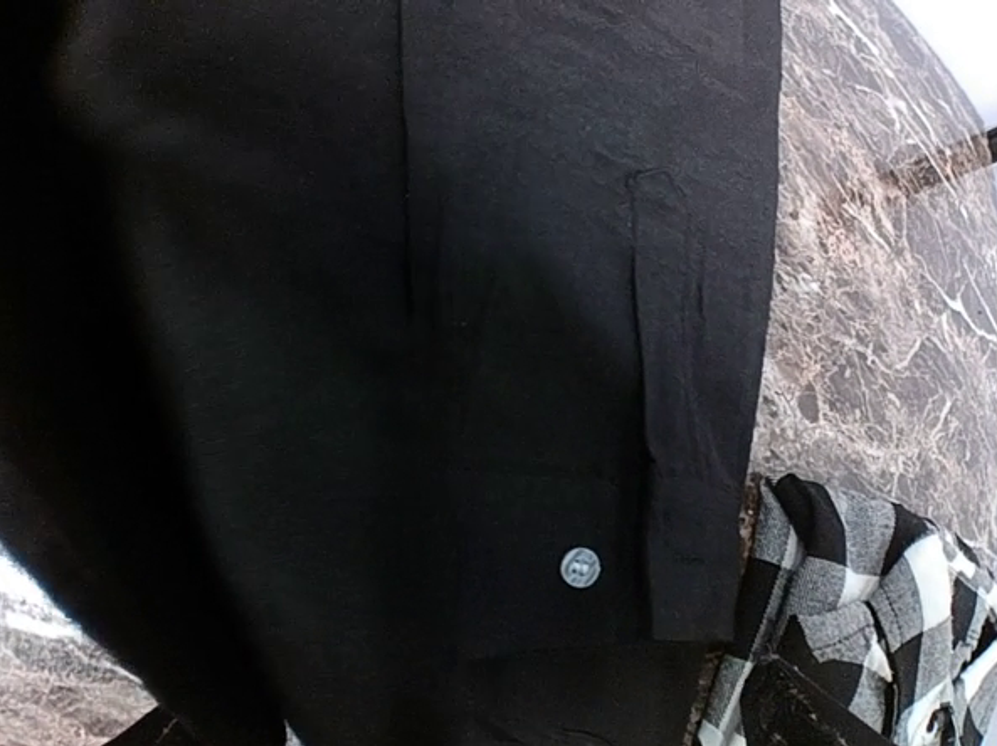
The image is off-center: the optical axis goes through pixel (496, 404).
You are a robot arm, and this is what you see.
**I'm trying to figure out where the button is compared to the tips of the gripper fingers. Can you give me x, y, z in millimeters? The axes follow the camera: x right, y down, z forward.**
(24, -5, 66)

